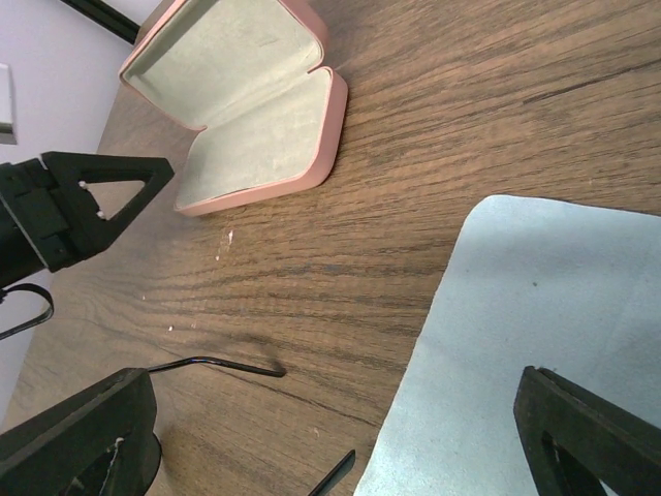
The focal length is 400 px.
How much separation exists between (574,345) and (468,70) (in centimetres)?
11.8

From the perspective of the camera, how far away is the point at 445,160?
0.540 feet

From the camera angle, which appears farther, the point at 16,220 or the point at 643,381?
the point at 16,220

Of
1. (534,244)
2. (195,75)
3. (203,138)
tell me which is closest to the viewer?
(534,244)

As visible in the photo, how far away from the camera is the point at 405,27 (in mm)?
207

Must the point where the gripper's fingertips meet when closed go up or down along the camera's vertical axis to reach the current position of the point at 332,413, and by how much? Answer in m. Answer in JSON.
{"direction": "down", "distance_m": 0.035}

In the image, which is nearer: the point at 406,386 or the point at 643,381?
the point at 643,381

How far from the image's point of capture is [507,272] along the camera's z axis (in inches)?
5.26

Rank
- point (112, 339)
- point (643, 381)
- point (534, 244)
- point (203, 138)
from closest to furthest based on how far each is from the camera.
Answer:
point (643, 381)
point (534, 244)
point (203, 138)
point (112, 339)

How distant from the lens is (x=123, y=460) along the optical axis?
0.272ft

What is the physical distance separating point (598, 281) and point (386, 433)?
0.286 feet

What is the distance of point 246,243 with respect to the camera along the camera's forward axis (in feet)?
0.831

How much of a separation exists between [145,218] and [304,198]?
0.244 m

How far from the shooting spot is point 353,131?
21.1 cm

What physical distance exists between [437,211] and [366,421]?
0.283 feet

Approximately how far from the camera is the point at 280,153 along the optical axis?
25.1 cm

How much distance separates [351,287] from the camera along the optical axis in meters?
0.180

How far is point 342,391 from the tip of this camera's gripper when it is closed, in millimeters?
76

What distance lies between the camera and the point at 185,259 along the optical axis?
30.8 cm

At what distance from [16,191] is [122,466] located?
0.676 ft

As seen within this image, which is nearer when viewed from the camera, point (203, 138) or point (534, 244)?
point (534, 244)

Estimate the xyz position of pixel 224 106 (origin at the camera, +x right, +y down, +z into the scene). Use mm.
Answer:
(-76, -103, 293)

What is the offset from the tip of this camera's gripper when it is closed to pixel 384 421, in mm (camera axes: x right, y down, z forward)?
(19, 30, 54)

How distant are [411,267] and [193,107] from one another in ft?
0.764

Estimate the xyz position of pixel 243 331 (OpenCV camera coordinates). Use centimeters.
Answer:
(-4.8, 4.7, 22.9)

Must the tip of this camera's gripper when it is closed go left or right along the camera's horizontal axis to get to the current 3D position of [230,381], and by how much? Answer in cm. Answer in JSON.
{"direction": "left", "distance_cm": 5.6}

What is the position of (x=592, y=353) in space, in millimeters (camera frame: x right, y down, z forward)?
(73, 29, 110)
